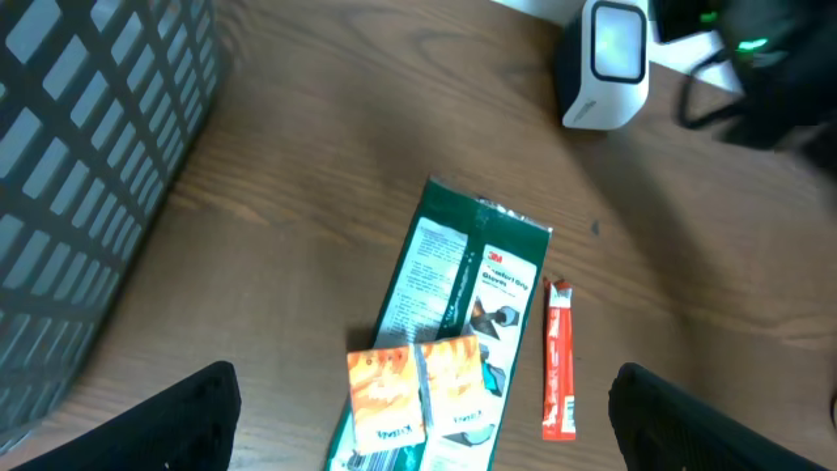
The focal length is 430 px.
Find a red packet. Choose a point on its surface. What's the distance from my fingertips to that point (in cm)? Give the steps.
Where the fingertips would meet: at (418, 387), depth: about 9.5 cm
Red packet: at (559, 393), depth: about 39.9 cm
Forward = object depth - fingertip depth = 39.9 - 9.5 = 30.4 cm
Right of the fingertips: about 13.0 cm
Down from the fingertips: about 11.4 cm
Distance = sqrt(forward^2 + right^2 + down^2) = sqrt(30.4^2 + 13.0^2 + 11.4^2) = 35.0 cm
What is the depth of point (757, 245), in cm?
53.3
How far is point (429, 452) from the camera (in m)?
0.353
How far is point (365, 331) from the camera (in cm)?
37.9
